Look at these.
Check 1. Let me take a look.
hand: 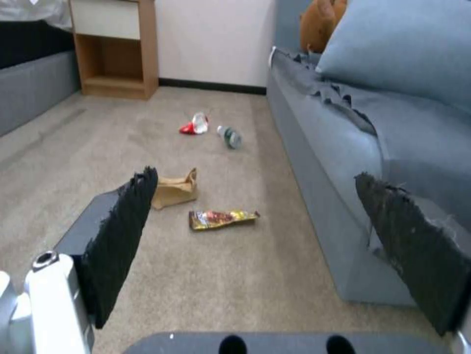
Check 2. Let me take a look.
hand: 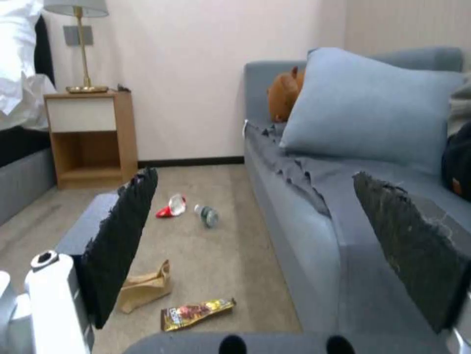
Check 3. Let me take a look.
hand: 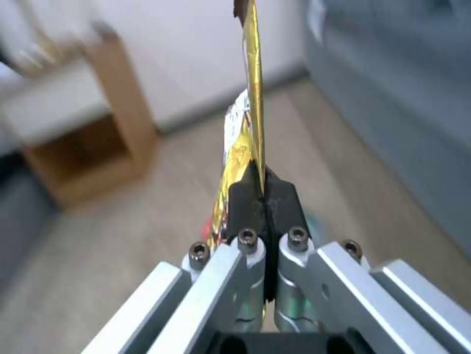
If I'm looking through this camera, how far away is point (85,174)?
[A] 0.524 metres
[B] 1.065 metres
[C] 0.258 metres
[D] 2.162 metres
B
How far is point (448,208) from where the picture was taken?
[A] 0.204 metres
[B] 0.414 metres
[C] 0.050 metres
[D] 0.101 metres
B
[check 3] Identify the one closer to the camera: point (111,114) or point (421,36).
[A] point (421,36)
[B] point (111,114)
A
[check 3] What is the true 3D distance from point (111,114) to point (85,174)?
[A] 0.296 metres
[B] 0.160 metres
A
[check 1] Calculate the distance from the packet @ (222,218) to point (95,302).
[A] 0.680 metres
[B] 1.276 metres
A
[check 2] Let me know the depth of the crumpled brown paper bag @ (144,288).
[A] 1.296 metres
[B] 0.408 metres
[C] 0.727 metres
C
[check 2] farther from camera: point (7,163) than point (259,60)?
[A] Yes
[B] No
B
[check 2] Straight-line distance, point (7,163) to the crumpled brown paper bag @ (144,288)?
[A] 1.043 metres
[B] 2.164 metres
A
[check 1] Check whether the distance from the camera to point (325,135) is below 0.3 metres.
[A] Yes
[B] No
B
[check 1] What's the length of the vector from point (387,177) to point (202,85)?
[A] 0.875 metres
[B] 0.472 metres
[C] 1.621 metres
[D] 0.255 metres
C
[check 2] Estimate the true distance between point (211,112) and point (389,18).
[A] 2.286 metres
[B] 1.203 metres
B
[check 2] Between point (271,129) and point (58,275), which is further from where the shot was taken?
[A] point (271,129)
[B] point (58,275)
A
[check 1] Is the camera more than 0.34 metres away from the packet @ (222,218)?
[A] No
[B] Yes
B
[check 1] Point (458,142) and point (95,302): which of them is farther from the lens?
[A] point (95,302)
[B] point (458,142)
B
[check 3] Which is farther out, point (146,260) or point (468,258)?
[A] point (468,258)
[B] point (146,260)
B
